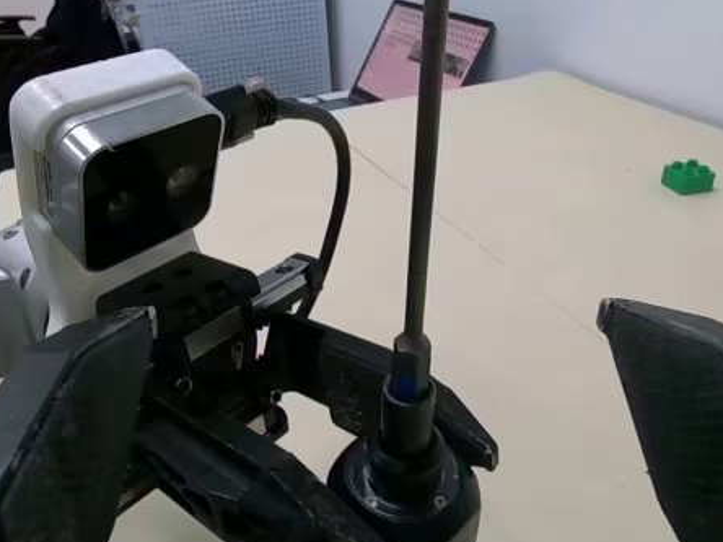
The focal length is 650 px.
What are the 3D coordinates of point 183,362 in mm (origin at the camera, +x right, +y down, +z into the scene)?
(-46, 24, 162)

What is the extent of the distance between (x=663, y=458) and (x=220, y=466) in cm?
8.7

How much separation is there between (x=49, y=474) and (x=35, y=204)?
0.12 m

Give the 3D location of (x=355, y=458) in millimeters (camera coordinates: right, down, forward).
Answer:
(-2, 40, 136)

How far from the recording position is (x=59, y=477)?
0.07 m

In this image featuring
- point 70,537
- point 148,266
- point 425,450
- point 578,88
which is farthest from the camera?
point 578,88

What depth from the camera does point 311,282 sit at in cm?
19.9

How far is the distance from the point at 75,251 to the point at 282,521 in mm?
86

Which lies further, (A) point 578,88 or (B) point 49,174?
(A) point 578,88

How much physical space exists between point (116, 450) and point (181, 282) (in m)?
0.10

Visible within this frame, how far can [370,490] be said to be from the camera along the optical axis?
13.0 cm

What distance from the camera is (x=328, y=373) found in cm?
17.9

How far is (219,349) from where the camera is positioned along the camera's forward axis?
0.18 m

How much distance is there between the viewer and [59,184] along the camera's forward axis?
0.15 meters

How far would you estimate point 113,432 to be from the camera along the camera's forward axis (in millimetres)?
81

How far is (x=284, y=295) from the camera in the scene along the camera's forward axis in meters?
0.19

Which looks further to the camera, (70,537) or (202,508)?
(202,508)

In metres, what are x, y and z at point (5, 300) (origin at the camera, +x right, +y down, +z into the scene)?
(-0.126, 0.010, 0.216)

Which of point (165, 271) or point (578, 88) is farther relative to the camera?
point (578, 88)

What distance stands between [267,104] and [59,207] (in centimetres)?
7.5

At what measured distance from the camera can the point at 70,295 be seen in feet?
0.57

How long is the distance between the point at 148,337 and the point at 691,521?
3.12 inches

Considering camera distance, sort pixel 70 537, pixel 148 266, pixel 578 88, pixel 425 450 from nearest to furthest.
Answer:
pixel 70 537
pixel 425 450
pixel 148 266
pixel 578 88
